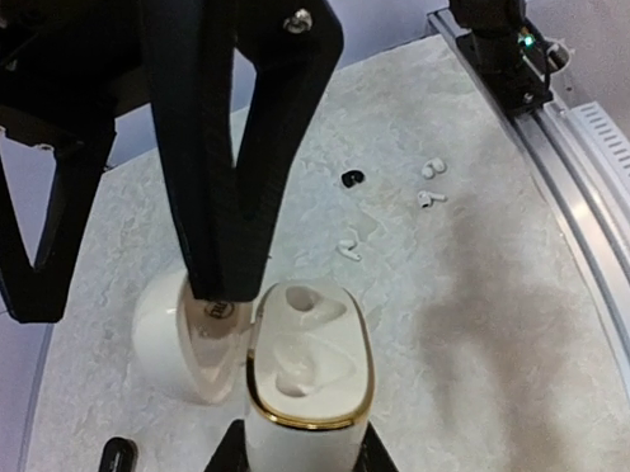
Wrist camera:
[request] Find the depth of point (93,32). Answer in centimeters.
[reply] 10.4 cm.
[request] How far is point (184,349) to point (433,289)? Answer in centimeters.
[reply] 35.2 cm.
[request] Tell me how far into the scene point (396,136) sits, measured from the camera. Answer in centimeters.
[reply] 53.0 cm.
[request] Camera distance of point (550,264)? Answer in centimeters.
[reply] 35.9 cm.
[request] Is it the case that point (184,349) is closer to the camera than point (433,289)?
[reply] Yes.
[request] Please tell me whether point (315,334) or point (586,244) is farther from the camera.
[reply] Point (586,244).
[request] Please compute the straight-line distance between point (396,136) and point (315,334). Answer in centimeters.
[reply] 48.6 cm.
